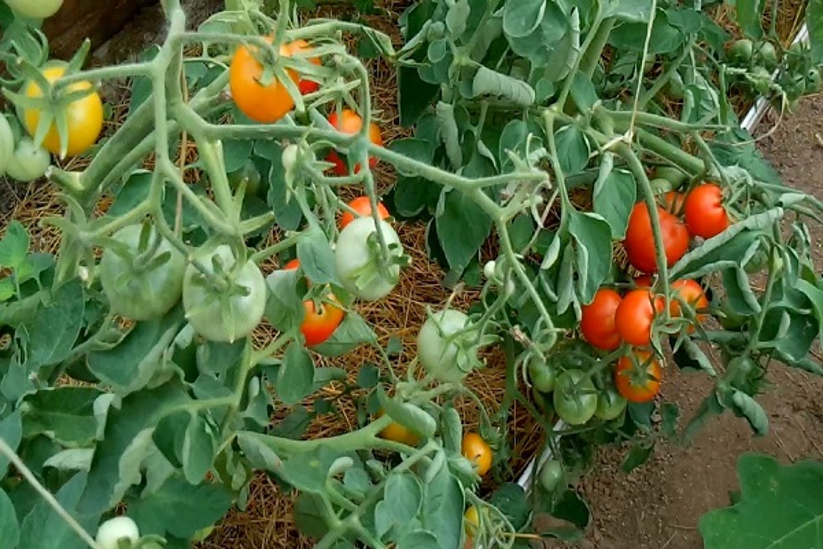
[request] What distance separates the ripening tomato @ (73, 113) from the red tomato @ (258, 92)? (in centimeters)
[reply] About 14.3 centimeters.
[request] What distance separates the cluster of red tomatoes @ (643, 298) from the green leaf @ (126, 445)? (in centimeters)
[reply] About 52.8 centimeters.
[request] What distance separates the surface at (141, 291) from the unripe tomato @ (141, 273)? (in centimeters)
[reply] About 1.2 centimeters.
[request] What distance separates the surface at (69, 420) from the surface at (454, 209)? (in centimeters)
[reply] About 42.2 centimeters.
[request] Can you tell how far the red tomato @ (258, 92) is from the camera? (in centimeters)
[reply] Approximately 87.0 centimeters.
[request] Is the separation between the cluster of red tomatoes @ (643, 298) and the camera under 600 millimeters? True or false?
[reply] false
